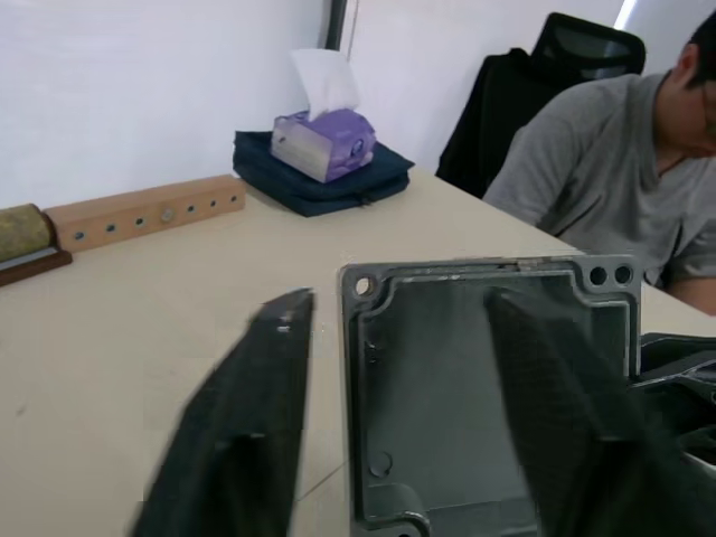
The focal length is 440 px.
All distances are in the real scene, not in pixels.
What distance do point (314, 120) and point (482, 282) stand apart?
490 millimetres

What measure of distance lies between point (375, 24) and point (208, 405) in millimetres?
1035

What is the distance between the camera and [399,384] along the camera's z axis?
10.4cm

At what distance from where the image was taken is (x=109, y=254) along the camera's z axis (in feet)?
1.333

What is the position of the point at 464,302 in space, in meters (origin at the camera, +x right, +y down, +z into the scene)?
(0.026, 0.009, 0.106)

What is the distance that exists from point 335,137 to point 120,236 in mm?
268

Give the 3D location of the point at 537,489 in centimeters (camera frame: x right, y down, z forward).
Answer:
(2.9, 3.7, 7.1)

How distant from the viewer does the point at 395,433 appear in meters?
0.105

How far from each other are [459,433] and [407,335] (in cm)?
2.8

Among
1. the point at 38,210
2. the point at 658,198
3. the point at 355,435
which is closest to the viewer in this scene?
the point at 355,435

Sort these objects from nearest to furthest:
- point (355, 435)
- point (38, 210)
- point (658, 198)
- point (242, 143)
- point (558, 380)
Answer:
point (558, 380), point (355, 435), point (38, 210), point (242, 143), point (658, 198)

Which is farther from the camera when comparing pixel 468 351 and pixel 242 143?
pixel 242 143

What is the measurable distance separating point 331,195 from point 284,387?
1.639 feet

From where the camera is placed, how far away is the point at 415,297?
4.07 inches

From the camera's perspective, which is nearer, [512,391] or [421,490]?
[512,391]

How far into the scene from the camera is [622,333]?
113 mm

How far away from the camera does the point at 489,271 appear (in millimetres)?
107

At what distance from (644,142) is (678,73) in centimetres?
12.5

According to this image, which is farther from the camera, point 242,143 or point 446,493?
point 242,143

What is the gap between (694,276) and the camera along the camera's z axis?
35.22 inches

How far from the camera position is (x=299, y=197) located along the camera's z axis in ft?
1.757

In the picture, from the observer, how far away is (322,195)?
544mm

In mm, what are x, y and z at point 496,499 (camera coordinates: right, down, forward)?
(33, 56, 106)
